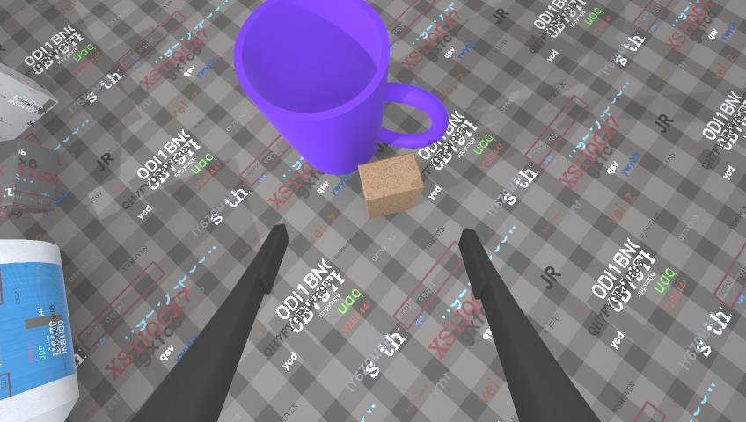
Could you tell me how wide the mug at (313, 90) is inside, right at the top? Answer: ~7 centimetres
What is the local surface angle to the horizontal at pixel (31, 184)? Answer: ~90 deg
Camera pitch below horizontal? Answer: ~79 deg
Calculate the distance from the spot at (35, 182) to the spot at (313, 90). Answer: ~22 centimetres
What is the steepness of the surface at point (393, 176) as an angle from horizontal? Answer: ~0 deg
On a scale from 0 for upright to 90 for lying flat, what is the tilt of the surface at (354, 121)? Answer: ~1 deg
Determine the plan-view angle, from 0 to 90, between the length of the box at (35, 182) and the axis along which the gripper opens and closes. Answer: ~80 deg
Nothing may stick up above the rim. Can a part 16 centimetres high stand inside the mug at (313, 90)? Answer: No
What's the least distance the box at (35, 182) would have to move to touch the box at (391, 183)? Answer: ~24 centimetres
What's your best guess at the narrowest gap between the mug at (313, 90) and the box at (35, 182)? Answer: ~19 centimetres
